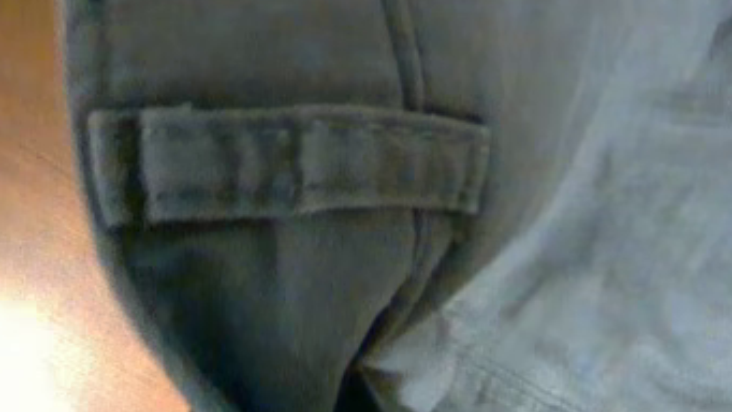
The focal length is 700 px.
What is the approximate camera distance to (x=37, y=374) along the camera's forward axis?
13.44 inches

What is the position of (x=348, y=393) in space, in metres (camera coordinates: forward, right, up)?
(0.081, -0.002, -0.021)

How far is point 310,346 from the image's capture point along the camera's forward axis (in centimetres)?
8.4

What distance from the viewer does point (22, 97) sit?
0.334 m

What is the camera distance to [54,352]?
0.339m

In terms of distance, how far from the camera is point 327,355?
0.285 feet

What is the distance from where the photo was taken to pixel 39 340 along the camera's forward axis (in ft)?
1.116

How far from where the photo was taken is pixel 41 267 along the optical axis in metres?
0.338

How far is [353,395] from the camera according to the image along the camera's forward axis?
80mm

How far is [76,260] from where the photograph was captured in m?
0.335

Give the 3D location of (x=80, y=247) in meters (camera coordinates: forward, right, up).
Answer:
(0.335, -0.141, -0.021)
